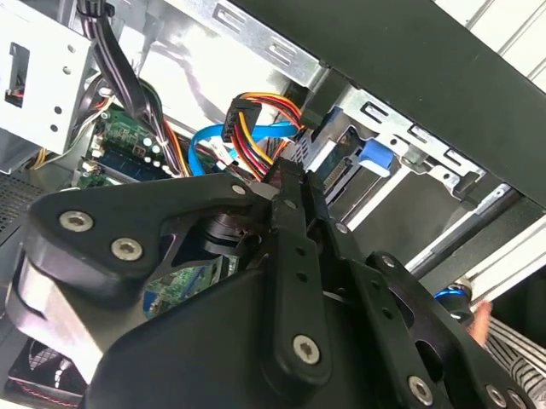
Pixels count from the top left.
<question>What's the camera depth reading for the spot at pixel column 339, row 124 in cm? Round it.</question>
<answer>18 cm</answer>
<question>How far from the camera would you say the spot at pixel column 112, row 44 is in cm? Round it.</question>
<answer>17 cm</answer>
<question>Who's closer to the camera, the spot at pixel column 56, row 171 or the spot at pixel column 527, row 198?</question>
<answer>The spot at pixel column 527, row 198</answer>
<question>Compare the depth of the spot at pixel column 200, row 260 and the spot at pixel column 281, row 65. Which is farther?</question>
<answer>The spot at pixel column 281, row 65</answer>
